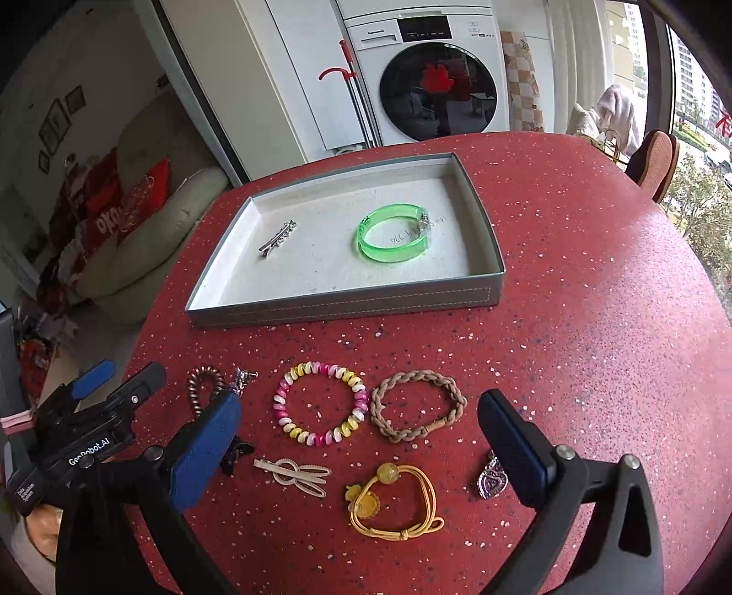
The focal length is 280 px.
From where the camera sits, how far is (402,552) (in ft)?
0.395

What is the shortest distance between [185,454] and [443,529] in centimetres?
14.5

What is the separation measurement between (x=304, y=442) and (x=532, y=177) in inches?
15.34

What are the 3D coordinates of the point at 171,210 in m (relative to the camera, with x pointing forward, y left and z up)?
(0.788, 0.661, 0.359)

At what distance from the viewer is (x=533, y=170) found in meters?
0.294

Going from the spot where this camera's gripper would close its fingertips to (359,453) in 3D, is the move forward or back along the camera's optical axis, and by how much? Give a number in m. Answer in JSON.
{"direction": "forward", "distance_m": 0.038}

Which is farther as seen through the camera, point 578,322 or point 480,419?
point 578,322

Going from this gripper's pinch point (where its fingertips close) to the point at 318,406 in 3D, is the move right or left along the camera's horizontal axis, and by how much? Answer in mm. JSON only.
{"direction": "left", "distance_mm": 30}

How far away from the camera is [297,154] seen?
906 millimetres

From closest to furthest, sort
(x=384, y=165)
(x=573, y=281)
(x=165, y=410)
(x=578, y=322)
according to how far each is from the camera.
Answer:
(x=578, y=322) < (x=573, y=281) < (x=165, y=410) < (x=384, y=165)

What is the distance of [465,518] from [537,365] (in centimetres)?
11.2

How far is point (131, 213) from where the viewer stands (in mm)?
988

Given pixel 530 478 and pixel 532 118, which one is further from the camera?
pixel 532 118

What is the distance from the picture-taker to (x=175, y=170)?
3.612 feet

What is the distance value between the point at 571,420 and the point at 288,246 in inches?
12.55

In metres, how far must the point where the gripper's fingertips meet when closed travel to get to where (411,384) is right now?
0.068

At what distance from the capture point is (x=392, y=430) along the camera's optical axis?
164 mm

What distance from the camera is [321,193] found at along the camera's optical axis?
1.173 feet

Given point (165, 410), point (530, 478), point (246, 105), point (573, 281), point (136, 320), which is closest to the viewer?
point (530, 478)

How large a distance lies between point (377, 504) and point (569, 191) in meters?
0.383

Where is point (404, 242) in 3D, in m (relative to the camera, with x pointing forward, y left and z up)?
(0.262, -0.044, 0.067)

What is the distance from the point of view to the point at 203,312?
9.61 inches

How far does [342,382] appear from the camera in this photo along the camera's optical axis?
0.200m

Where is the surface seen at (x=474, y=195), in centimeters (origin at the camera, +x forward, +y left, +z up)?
(23.5, -11.0, 11.1)

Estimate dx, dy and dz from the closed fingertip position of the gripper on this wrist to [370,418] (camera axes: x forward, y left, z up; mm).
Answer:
(46, -7, -33)

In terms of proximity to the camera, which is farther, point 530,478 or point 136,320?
point 136,320

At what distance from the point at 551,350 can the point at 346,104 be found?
125.1cm
